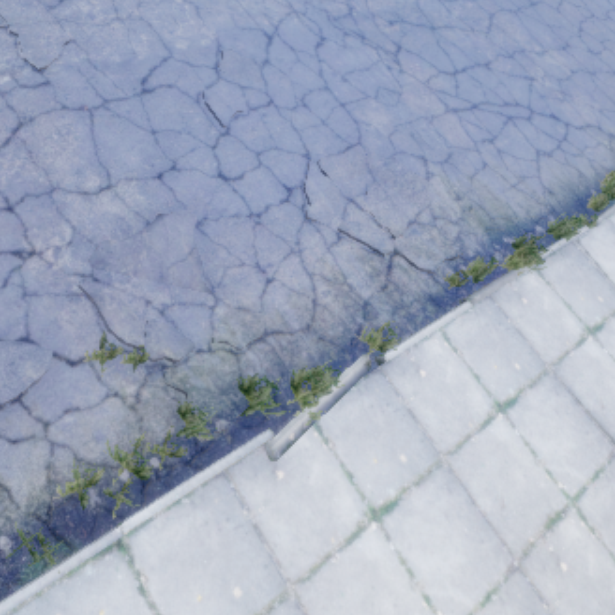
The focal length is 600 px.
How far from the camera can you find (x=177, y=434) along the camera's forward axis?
5.18 meters

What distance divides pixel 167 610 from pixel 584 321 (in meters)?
5.97

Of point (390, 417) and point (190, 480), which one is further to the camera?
point (390, 417)

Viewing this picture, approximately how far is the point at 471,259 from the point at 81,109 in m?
4.99

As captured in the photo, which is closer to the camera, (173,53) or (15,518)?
(15,518)

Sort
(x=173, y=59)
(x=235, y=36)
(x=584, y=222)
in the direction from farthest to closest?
1. (x=584, y=222)
2. (x=235, y=36)
3. (x=173, y=59)

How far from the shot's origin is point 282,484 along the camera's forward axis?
5.45 meters

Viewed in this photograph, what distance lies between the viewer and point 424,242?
7563 mm

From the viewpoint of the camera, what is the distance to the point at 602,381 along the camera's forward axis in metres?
7.80

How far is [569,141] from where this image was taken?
1008 centimetres

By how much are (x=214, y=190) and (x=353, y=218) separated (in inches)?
68.2

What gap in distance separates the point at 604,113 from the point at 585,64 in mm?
1310

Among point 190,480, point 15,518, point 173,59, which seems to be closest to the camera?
point 15,518

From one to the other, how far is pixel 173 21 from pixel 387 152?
3352mm

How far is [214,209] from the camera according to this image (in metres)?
6.36

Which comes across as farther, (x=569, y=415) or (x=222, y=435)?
(x=569, y=415)

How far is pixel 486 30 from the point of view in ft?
35.3

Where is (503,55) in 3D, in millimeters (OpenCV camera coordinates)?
(3320, -4396, 10568)

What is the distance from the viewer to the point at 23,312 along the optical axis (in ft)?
16.2

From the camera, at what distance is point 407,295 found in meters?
7.07

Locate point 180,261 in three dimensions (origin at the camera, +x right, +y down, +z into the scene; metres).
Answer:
(-1.26, -0.46, 5.80)

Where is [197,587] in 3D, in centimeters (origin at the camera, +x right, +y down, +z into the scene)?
(-87, 205, 480)

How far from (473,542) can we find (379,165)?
4.24m
